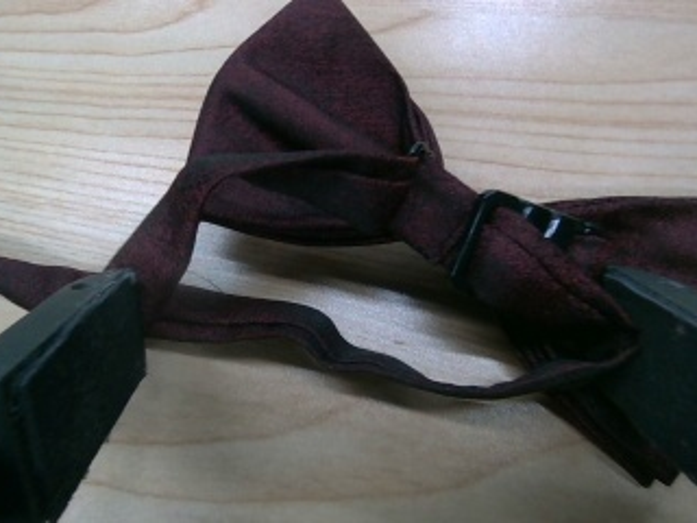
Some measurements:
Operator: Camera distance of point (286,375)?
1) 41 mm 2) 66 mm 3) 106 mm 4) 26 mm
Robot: 3
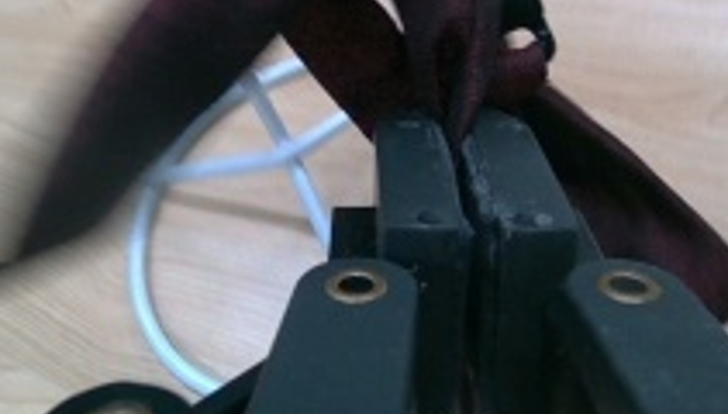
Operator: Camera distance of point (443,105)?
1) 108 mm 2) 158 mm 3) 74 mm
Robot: 1
